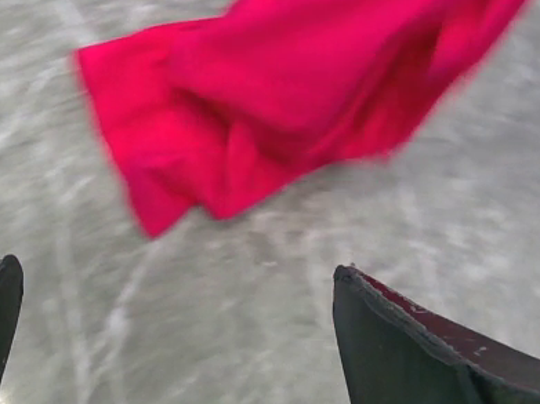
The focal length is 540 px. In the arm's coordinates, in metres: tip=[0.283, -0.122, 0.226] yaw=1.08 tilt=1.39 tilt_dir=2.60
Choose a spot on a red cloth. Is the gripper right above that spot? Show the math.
Red cloth: pixel (332, 55)
Spot straight below the gripper: (96, 400)
Offset right in the picture ~ 0.116 m
Offset up in the picture ~ 0.196 m
Picture right, in the arm's axes = (cos(yaw), sin(yaw)) = (cos(1.08), sin(1.08)) = (0.471, 0.882)
Picture up, in the arm's axes = (-sin(yaw), cos(yaw)) = (-0.882, 0.471)
Move = offset right * picture right + offset up * picture up = 0.116 * (0.471, 0.882) + 0.196 * (-0.882, 0.471) = (-0.118, 0.195) m
Target = tip + move = (0.283, -0.122) + (-0.118, 0.195) = (0.165, 0.073) m
Length of the move = sqrt((-0.118)**2 + 0.195**2) = 0.228 m
Lined up (within 0.02 m)? 0.228 >= 0.02, so no
